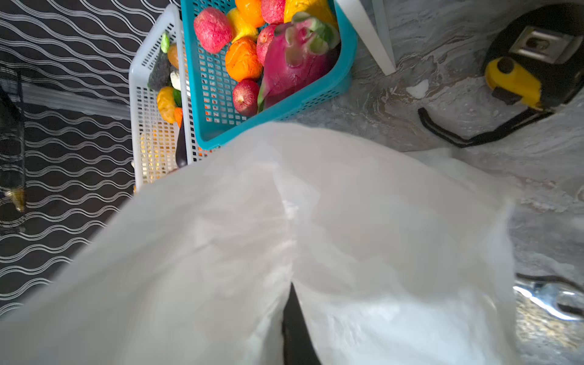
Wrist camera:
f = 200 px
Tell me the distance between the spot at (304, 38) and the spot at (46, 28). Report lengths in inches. Approximately 24.4 inches.
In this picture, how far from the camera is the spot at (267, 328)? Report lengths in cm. 7.4 centimetres, roughly.
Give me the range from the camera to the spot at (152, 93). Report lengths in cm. It's about 55.6 centimetres away.
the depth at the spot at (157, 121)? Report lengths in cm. Depth: 55.3 centimetres.
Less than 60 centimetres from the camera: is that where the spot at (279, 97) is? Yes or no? yes
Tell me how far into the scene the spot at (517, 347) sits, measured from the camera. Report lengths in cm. Around 17.8 centimetres.
